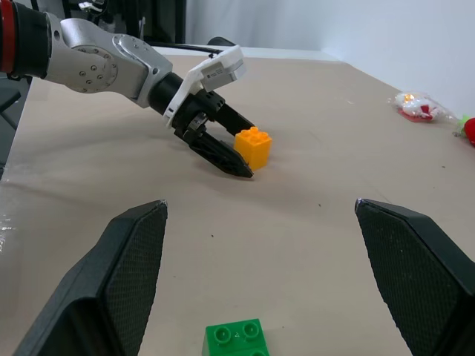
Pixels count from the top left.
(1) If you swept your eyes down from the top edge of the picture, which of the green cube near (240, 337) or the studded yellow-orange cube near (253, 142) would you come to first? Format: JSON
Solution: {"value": "the studded yellow-orange cube"}
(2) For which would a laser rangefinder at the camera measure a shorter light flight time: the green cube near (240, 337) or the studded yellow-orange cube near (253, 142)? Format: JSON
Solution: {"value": "the green cube"}
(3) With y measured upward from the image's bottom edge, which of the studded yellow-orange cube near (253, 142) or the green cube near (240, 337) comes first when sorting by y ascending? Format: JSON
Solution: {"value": "the green cube"}
